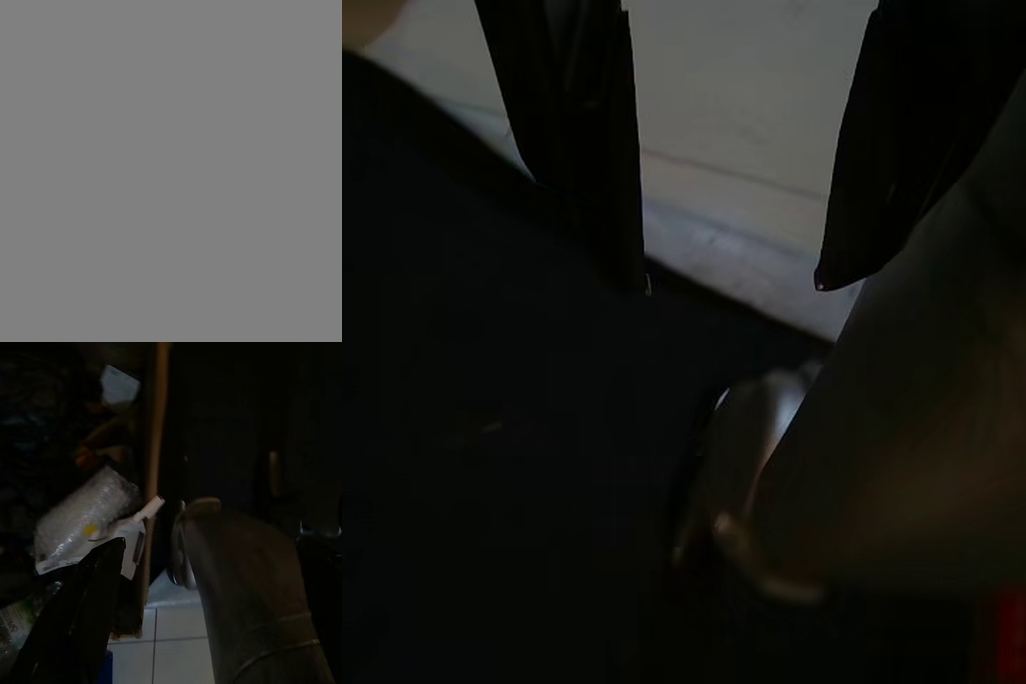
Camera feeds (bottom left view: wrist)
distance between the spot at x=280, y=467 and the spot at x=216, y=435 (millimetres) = 170
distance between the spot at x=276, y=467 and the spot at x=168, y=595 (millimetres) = 381
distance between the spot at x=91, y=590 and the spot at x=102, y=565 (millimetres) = 13
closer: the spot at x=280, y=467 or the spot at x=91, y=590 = spot at x=91, y=590
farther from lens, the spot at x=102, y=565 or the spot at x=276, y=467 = spot at x=276, y=467
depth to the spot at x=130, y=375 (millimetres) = 576
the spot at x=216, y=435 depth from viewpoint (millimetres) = 615
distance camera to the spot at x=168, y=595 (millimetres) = 654
